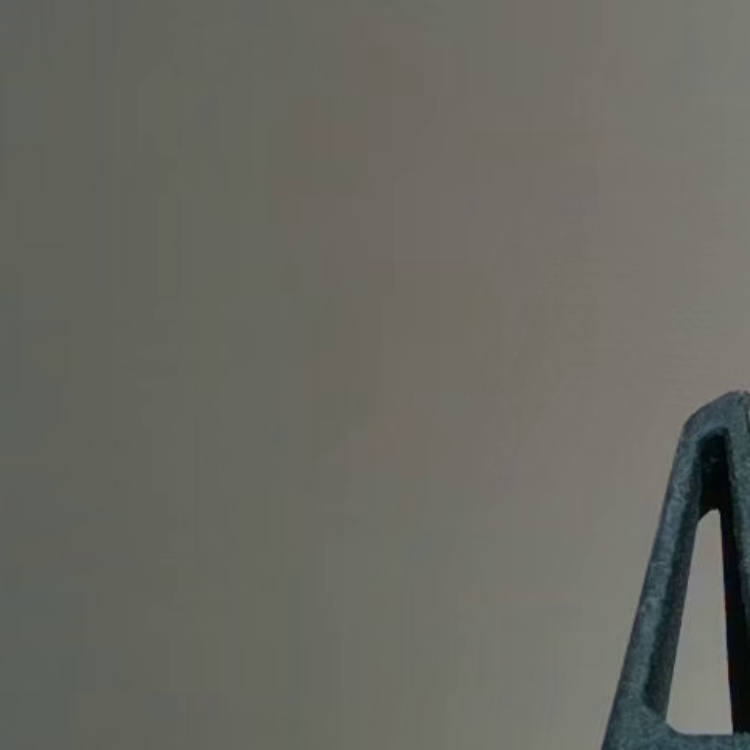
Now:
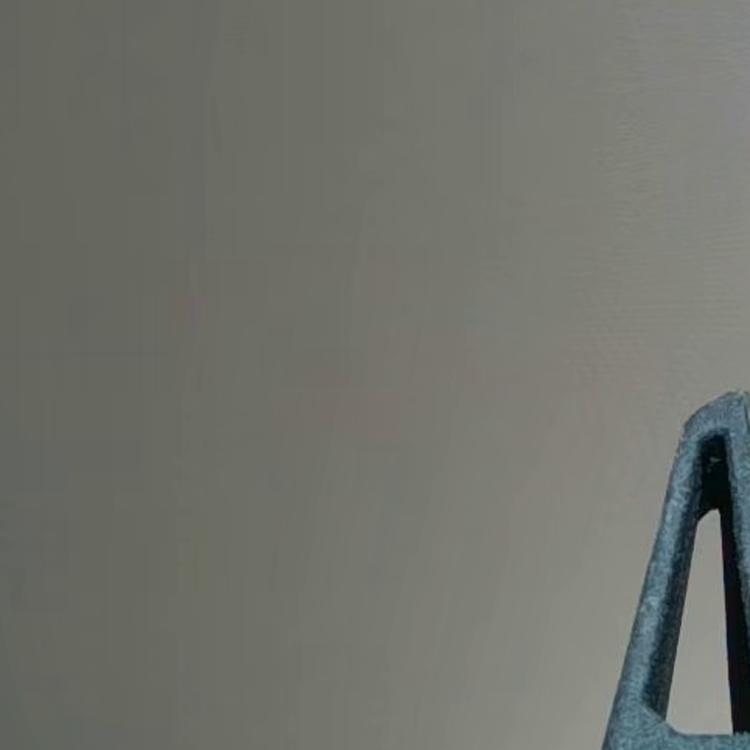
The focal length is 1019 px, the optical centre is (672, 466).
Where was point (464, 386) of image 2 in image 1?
[689, 360]
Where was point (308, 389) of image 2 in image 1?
[536, 363]
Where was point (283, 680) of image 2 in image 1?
[461, 663]
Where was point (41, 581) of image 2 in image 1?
[238, 561]
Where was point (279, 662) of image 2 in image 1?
[459, 644]
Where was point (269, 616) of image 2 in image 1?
[458, 597]
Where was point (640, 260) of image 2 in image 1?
out of view
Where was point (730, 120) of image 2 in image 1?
out of view
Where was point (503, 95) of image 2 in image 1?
out of view
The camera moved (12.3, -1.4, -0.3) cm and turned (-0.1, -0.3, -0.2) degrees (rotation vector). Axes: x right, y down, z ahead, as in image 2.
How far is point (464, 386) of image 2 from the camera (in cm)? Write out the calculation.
In image 1: (689, 360)
Lens distortion: small
With the camera's turn undone = (689, 360) rotated by (0.1, 0.3, 0.2) degrees = (695, 358)
Disparity in x = 695 − 464 = 231 px
Pixels from centre = 695 − 672 = 23 px
Depth = (focal length × move right − pixels from centre × move ahead) / disparity = (1019 × 12.3 − 23 × (-0.3)) / 231 = (12533.7 − (-6.9)) / 231 = 12540.6 / 231 = 54.3 cm
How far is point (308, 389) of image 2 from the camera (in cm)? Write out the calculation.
In image 1: (536, 363)
Lens distortion: small
With the camera's turn undone = (536, 363) rotated by (0.1, 0.3, 0.2) degrees = (542, 361)
Disparity in x = 542 − 308 = 234 px
Pixels from centre = 542 − 672 = -130 px
Depth = (focal length × move right − pixels from centre × move ahead) / disparity = (1019 × 12.3 − (-130) × (-0.3)) / 234 = (12533.7 − 39) / 234 = 12494.7 / 234 = 53.4 cm
